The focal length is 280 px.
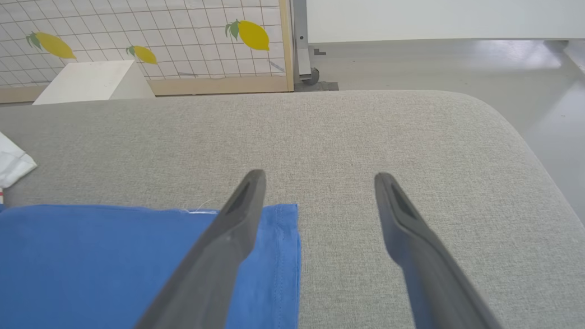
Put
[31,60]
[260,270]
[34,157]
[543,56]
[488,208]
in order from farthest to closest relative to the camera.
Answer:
[543,56] → [31,60] → [34,157] → [488,208] → [260,270]

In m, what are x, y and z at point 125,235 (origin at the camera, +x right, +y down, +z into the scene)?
(-0.146, 0.063, 0.252)

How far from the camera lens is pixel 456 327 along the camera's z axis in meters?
0.054

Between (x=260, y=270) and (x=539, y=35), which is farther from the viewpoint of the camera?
(x=539, y=35)

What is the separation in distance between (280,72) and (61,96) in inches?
24.34

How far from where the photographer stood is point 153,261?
23.7cm

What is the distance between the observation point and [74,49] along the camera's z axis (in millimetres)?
833

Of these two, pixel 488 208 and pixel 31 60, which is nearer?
pixel 488 208

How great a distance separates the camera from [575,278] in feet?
0.713

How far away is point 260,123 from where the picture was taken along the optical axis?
1.131ft

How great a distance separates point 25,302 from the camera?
22.3cm

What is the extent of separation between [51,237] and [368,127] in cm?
33.9

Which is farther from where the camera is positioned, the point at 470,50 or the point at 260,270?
the point at 470,50

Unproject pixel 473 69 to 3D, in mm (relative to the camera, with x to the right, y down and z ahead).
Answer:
(687, -360, 984)

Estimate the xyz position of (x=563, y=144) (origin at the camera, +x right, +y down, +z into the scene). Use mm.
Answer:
(803, -56, 744)

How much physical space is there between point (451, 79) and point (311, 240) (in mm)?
981

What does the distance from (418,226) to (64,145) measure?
0.402 metres

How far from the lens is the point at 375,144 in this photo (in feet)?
1.023

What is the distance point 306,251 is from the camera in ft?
0.775

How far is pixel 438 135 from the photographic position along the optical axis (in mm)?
319

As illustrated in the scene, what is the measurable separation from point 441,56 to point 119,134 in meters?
1.138

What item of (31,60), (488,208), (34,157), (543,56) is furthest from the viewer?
(543,56)

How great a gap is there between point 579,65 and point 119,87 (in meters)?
1.629
